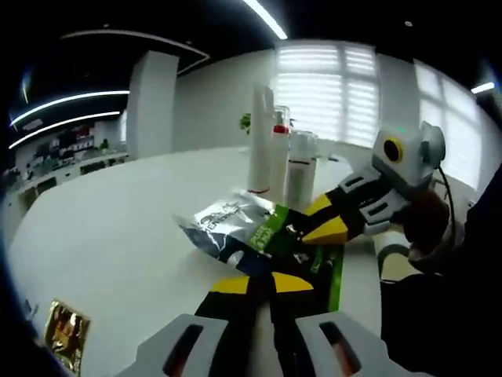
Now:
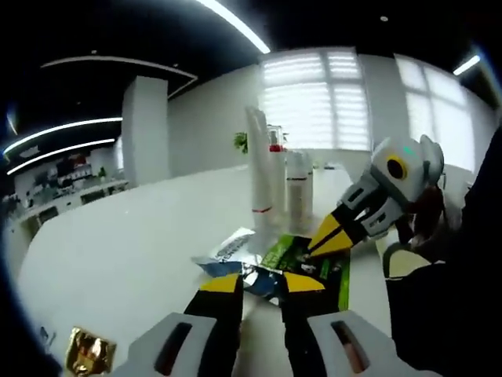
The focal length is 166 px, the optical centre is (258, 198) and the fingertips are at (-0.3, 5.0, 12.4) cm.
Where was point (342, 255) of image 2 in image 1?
[336, 247]
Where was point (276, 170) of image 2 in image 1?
[278, 151]
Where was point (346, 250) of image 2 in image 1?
[340, 241]
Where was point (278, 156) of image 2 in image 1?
[281, 138]
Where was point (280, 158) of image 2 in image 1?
[284, 140]
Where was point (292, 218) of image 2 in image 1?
[289, 202]
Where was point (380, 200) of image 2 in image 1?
[382, 192]
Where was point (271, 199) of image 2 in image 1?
[269, 181]
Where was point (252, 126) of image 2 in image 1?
[258, 104]
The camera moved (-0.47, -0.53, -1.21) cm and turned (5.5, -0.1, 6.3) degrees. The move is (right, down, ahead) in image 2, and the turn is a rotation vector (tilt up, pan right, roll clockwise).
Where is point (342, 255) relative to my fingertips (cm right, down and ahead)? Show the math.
Match in image 1: (336, 247)
Lens distortion: too large to triangulate
Depth by eye: about 16.6 cm
Right of the camera: about 9.6 cm
Down from the camera: about 6.6 cm
Offset = (right, down, depth) - fingertips = (9.6, 6.6, 16.6) - (-0.3, 5.0, 12.4) = (9.9, 1.6, 4.2) cm
Between the fingers? no
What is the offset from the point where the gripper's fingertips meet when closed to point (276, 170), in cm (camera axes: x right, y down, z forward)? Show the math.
Match in image 1: (278, 151)
Lens distortion: small
With the camera's turn undone = (278, 151) rotated by (-5.5, 0.1, -6.3) degrees = (274, 166)
Shift in y = 166 - 170 = -4 px, too small to triangulate
Depth by eye: about 27.5 cm
Right of the camera: about 3.0 cm
Down from the camera: about -4.8 cm
Offset = (right, down, depth) - fingertips = (3.0, -4.8, 27.5) - (-0.3, 5.0, 12.4) = (3.3, -9.8, 15.1) cm
Between the fingers? no
